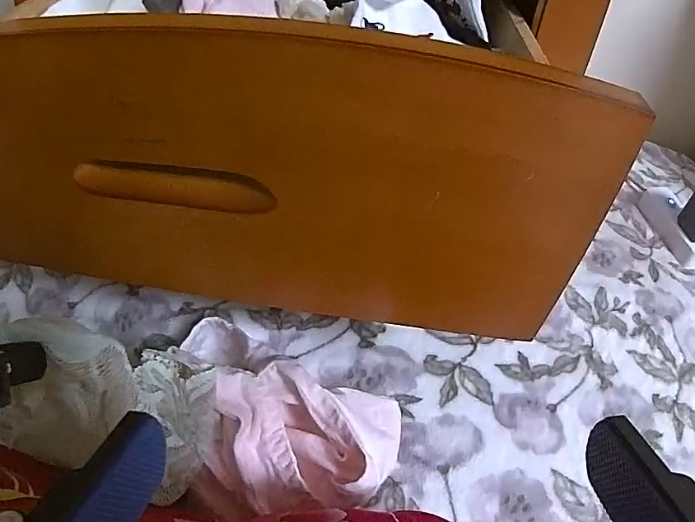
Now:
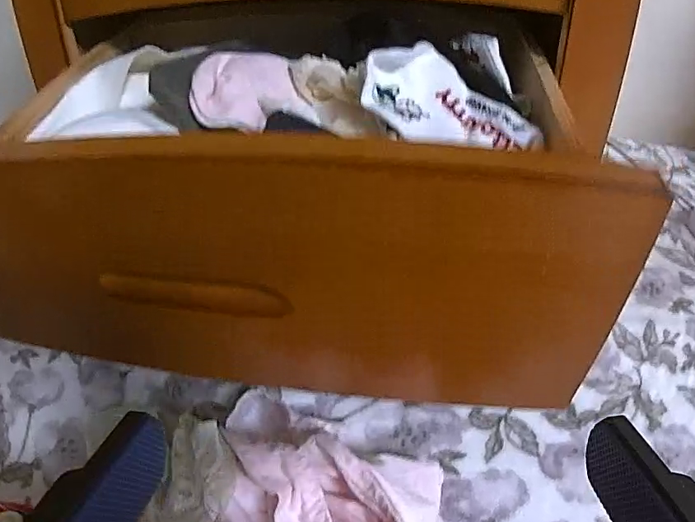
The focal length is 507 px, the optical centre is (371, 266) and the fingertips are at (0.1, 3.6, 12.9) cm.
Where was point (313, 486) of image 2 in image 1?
[273, 414]
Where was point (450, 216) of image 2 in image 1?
[445, 111]
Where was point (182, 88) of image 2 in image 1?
[172, 2]
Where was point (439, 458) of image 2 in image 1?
[396, 399]
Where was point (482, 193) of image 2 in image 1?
[479, 90]
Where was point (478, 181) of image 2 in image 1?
[477, 78]
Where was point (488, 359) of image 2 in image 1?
[459, 278]
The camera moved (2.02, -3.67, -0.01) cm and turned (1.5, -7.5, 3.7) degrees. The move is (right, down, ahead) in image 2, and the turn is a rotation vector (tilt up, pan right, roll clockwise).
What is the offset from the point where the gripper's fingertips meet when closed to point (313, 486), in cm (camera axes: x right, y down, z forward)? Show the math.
In image 1: (273, 414)
Lens distortion: too large to triangulate
Estimated depth ~ 28.3 cm
Right of the camera ~ -3.5 cm
Down from the camera ~ 13.2 cm
Offset = (right, down, depth) - fingertips = (-3.5, 13.2, 28.3) - (0.1, 3.6, 12.9) = (-3.6, 9.6, 15.4) cm
Between the fingers? no
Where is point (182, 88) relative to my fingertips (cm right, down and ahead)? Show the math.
In image 1: (172, 2)
Lens distortion: too large to triangulate
Estimated depth ~ 28.4 cm
Right of the camera ~ -11.7 cm
Down from the camera ~ -11.0 cm
Offset = (right, down, depth) - fingertips = (-11.7, -11.0, 28.4) - (0.1, 3.6, 12.9) = (-11.8, -14.6, 15.5) cm
Between the fingers? no
